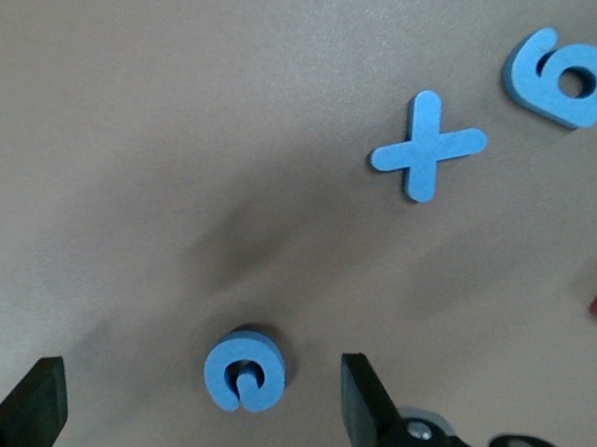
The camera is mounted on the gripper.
Input: relative to the blue plus, is the blue curled letter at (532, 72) left or right in the picture?
Output: right
Input: To put the blue plus at the blue curled letter, which way in the frame must it move? Answer with up or down.
Output: up
